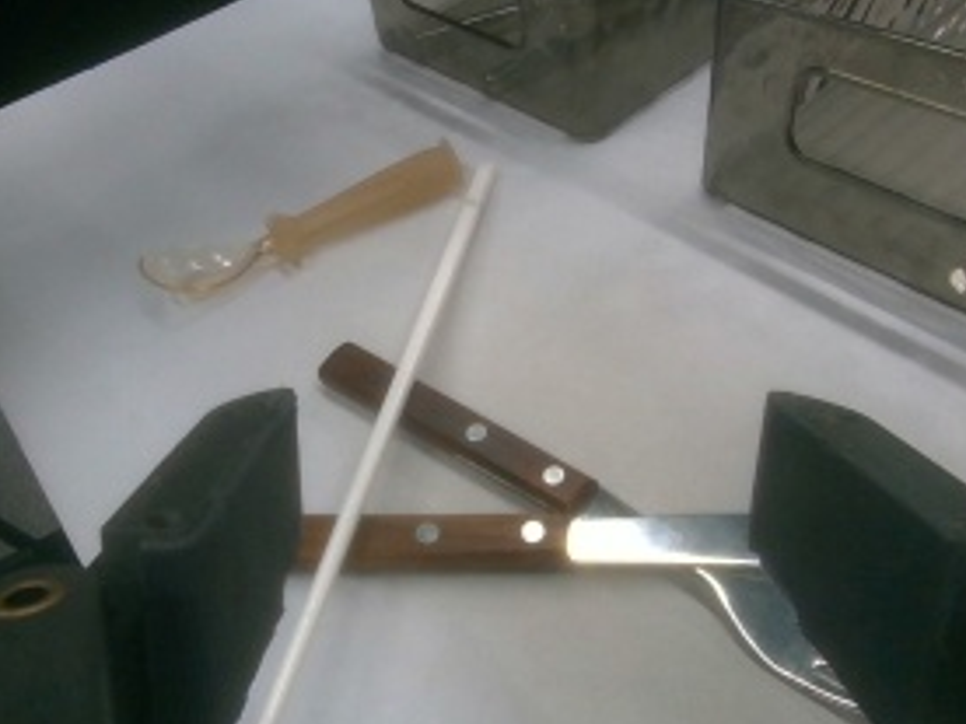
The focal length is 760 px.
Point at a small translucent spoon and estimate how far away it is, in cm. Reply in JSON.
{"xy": [418, 180], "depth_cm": 29.8}
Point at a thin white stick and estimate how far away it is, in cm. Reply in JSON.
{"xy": [467, 225], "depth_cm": 28.8}
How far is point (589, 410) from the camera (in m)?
0.230
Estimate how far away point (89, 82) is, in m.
0.419
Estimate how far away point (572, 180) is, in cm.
30.2
